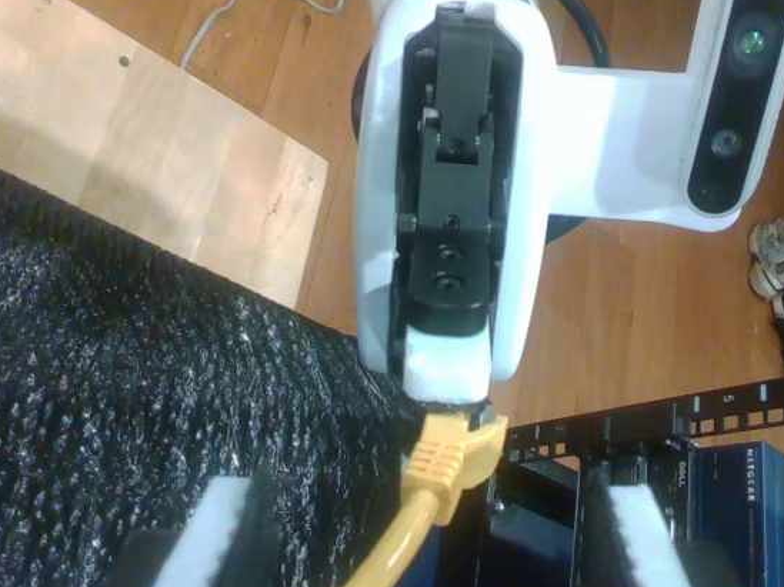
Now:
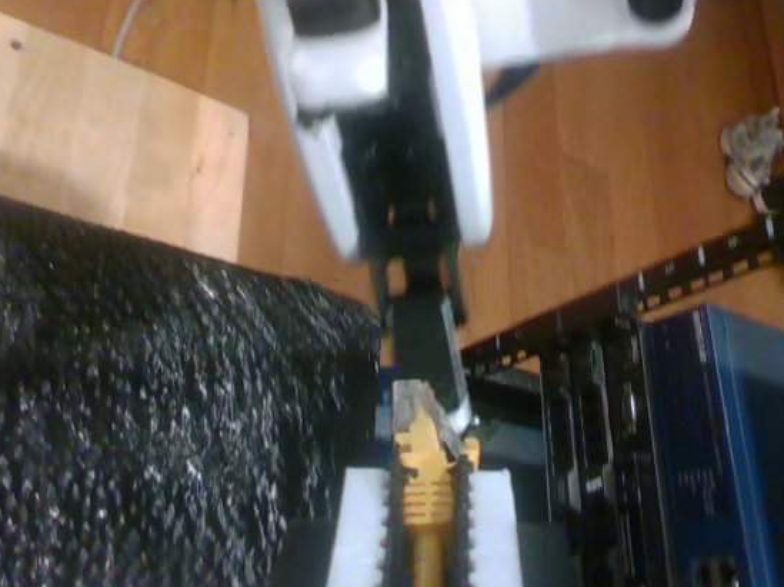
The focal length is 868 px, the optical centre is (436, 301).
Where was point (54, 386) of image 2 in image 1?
[118, 415]
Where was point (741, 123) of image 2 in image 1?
[773, 224]
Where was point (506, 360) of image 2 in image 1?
[543, 451]
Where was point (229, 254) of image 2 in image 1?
[288, 298]
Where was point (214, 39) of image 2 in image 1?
[282, 60]
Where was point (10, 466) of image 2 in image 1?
[64, 492]
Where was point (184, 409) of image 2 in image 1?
[234, 456]
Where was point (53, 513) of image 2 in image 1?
[95, 544]
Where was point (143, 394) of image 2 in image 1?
[198, 436]
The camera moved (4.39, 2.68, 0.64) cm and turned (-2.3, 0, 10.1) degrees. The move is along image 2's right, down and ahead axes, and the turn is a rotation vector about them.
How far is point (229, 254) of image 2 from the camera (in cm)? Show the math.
Same point in image 1: (288, 298)
Lens distortion: small
Corrected for the turn = (288, 298) rotated by (2.3, 0, -10.1) degrees = (287, 289)
Disparity in x = 287 − 229 = 58 px
Pixels from centre = 287 − 436 = -149 px
Depth = (focal length × move right − pixels from centre × move ahead) ÷ disparity = (868 × 4.39 − (-149) × 0.64) ÷ 58 = (3810.52 − (-95.36)) ÷ 58 = 3905.88 ÷ 58 = 67.3 cm
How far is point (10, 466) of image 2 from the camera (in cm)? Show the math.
Same point in image 1: (64, 492)
Lens distortion: small
Corrected for the turn = (64, 492) rotated by (2.3, 0, -10.1) degrees = (103, 517)
Disparity in x = 103 − 10 = 93 px
Pixels from centre = 103 − 436 = -333 px
Depth = (focal length × move right − pixels from centre × move ahead) ÷ disparity = (868 × 4.39 − (-333) × 0.64) ÷ 93 = (3810.52 − (-213.12)) ÷ 93 = 4023.64 ÷ 93 = 43.3 cm
